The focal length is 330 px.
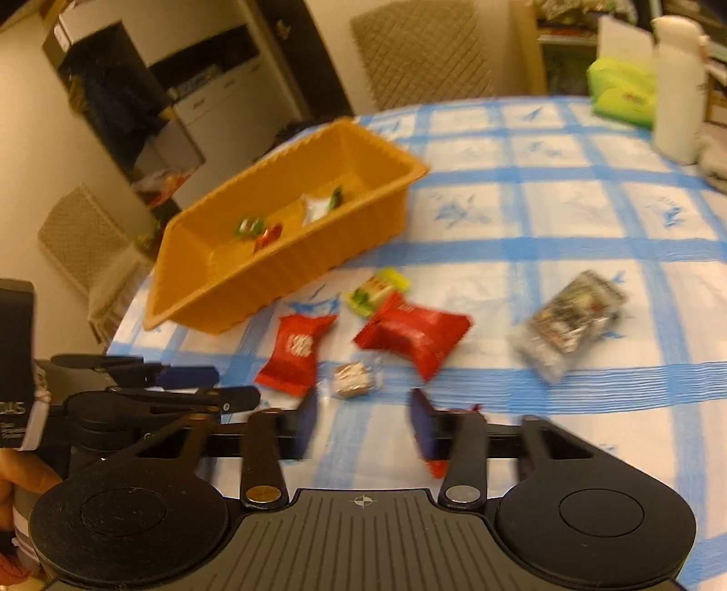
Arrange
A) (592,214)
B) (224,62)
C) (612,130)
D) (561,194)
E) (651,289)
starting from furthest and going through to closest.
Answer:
(224,62)
(612,130)
(561,194)
(592,214)
(651,289)

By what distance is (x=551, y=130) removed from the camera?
34.7 cm

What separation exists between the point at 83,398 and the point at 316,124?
321.1 centimetres

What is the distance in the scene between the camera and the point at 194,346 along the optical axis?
0.313 meters

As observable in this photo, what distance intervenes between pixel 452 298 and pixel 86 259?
2.074m

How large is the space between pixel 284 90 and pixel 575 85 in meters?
2.588

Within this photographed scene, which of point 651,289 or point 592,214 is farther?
point 592,214

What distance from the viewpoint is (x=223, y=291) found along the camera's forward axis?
0.260 metres

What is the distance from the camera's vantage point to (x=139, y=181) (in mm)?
1815

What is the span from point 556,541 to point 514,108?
0.549m

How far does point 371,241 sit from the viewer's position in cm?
29.5

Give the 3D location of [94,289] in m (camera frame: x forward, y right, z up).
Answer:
(1.471, -1.505, 0.142)

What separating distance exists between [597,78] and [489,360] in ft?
1.452

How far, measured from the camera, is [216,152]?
2065 millimetres

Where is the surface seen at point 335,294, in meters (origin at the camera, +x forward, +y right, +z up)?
(0.287, -0.023, 0.017)

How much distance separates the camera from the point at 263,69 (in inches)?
91.17

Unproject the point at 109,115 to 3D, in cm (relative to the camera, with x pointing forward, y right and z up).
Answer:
(137.0, -154.6, 121.7)

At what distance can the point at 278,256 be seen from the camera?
0.258 m

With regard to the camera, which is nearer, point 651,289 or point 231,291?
point 651,289

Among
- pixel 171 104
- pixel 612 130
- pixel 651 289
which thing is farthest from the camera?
pixel 171 104

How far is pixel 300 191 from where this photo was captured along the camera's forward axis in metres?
0.406

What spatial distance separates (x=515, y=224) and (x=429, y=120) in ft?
0.948

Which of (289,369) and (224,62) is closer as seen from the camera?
(289,369)
